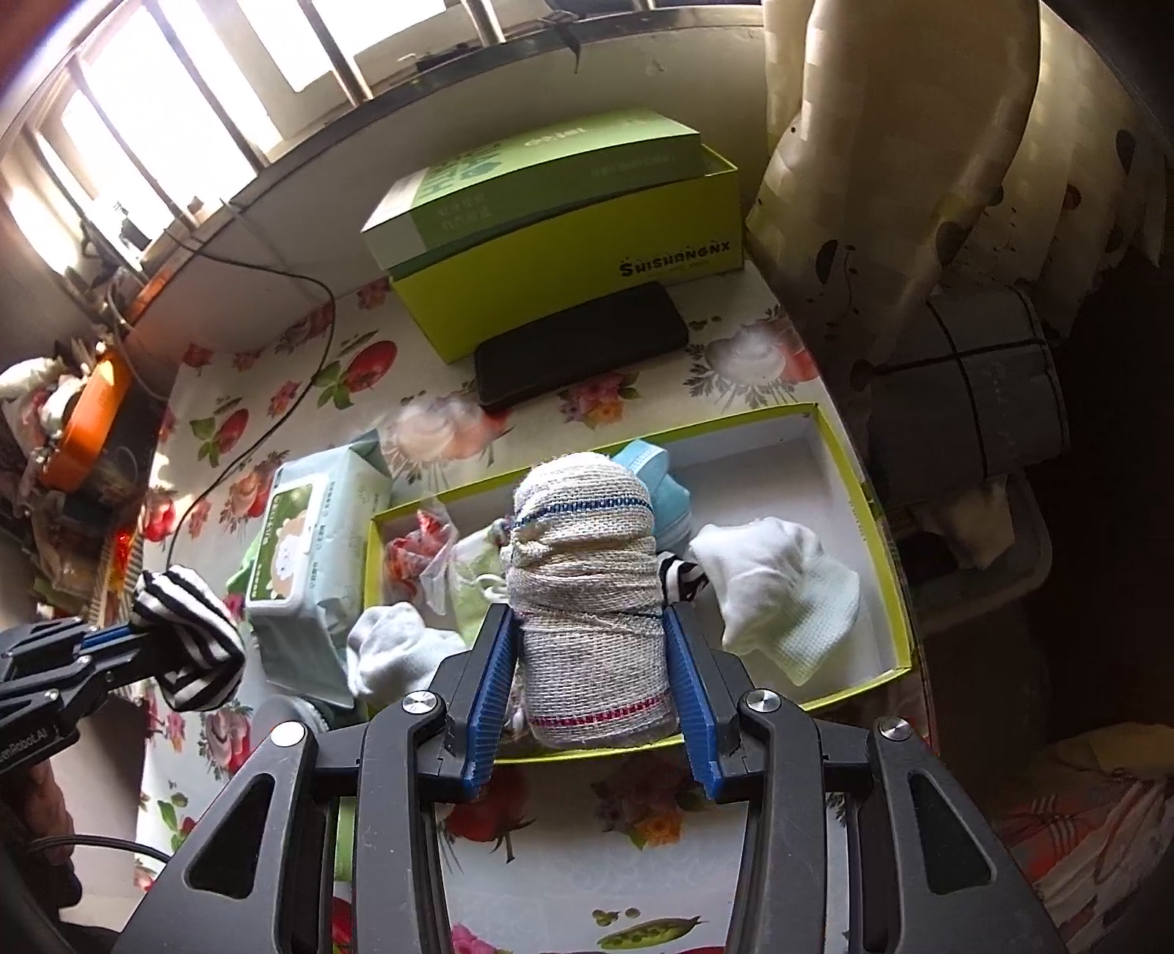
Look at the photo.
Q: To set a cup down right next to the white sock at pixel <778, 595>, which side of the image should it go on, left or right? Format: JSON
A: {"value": "right"}
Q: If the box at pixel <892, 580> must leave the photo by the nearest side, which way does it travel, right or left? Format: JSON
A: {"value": "right"}
